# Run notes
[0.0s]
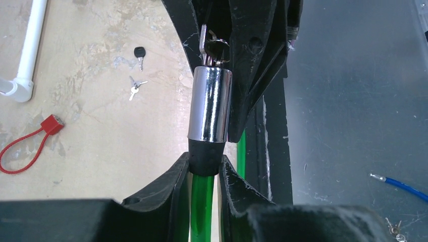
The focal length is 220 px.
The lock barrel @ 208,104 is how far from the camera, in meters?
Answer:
It's roughly 0.111 meters from the lens.
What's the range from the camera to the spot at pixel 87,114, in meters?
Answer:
Around 0.475 meters.
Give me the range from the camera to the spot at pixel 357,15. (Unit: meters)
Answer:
It's about 0.585 meters away.
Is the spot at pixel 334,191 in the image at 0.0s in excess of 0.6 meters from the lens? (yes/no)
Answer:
no
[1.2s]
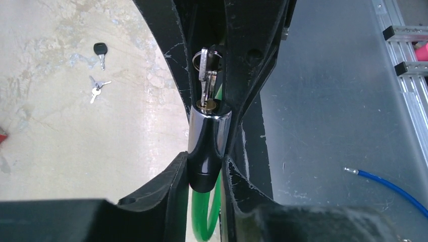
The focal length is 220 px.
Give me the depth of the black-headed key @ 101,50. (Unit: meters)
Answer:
0.461 meters, roughly.
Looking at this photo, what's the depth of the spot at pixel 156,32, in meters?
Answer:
I'd estimate 0.100 meters.
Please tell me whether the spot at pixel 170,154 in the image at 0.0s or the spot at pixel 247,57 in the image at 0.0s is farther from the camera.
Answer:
The spot at pixel 170,154 in the image at 0.0s is further.
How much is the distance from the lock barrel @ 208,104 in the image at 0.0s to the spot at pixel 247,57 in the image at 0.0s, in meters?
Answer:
Best guess: 0.035 meters.
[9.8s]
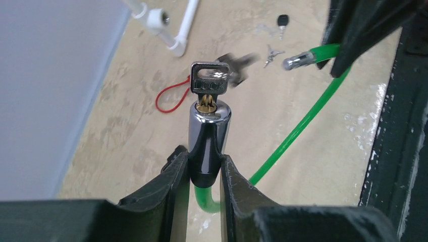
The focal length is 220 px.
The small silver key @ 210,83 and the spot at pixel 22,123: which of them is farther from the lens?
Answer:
That would be the spot at pixel 22,123.
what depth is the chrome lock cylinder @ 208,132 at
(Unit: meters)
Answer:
The camera is 0.110 meters from the chrome lock cylinder @ 208,132.
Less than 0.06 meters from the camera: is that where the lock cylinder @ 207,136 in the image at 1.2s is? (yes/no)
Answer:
no
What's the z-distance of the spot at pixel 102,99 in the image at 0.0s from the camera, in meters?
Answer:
It's about 0.487 meters away.
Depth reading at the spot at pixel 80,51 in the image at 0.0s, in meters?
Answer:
0.518 meters, roughly.
